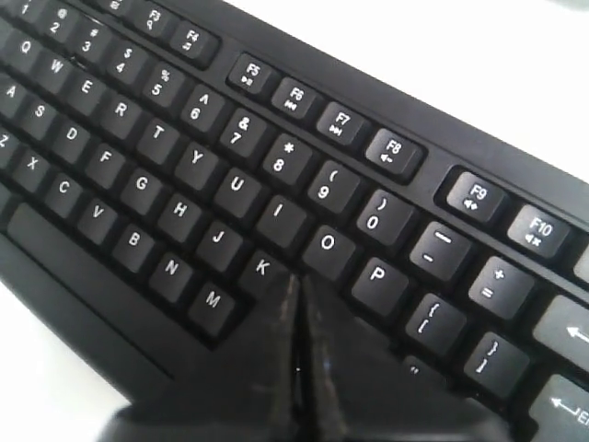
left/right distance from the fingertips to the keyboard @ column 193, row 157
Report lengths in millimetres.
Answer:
left by 37
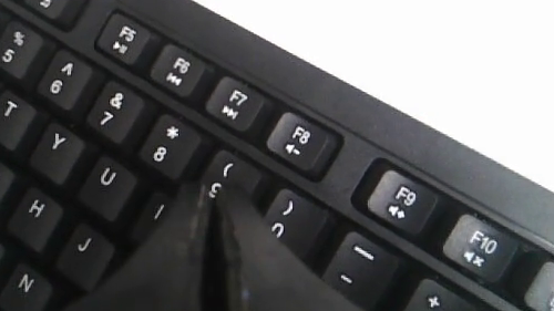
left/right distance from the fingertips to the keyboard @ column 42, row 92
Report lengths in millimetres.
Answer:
left by 49
